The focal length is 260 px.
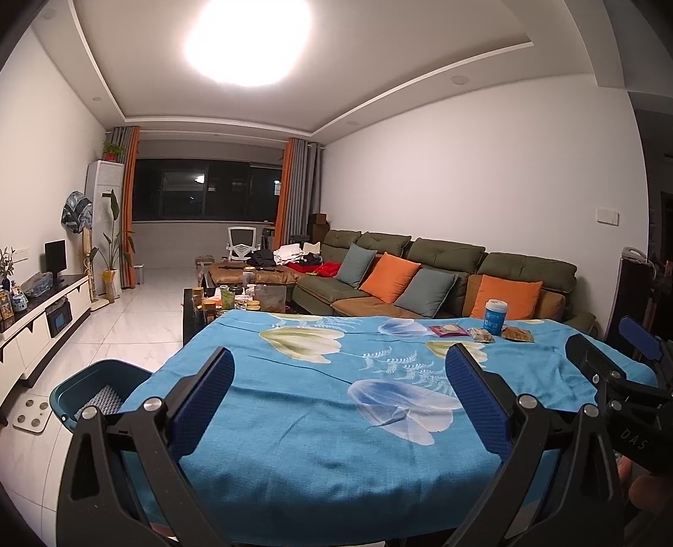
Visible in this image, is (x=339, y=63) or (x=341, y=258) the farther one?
(x=341, y=258)

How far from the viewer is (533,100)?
127.4 cm

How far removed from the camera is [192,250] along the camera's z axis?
4.42m

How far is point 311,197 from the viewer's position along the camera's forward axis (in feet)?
13.96

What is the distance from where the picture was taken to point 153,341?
1727 millimetres

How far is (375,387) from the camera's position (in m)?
0.33

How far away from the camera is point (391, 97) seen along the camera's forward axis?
2.30m

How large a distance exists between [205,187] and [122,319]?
10.247ft

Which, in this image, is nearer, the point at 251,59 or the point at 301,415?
the point at 301,415

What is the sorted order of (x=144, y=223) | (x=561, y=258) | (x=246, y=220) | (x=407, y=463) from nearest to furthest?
(x=407, y=463), (x=561, y=258), (x=144, y=223), (x=246, y=220)

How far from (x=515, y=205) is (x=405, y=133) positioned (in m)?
1.59

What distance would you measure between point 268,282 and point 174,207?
302.8cm

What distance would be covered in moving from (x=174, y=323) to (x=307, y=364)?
93.88 inches

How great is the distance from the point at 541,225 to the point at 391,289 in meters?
1.29

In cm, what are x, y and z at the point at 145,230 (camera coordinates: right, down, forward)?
(-346.8, -78.9, 381.6)

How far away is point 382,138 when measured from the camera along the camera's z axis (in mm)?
2951

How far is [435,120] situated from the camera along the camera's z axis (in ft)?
7.27

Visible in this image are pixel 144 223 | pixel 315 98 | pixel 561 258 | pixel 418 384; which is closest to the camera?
pixel 418 384

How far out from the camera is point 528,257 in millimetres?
1424

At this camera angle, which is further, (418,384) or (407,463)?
(418,384)

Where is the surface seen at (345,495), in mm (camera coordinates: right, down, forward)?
(7, 180, 157)

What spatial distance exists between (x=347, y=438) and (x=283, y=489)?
0.299ft

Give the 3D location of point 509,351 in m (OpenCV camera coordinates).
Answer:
(0.358, 0.161, 0.441)
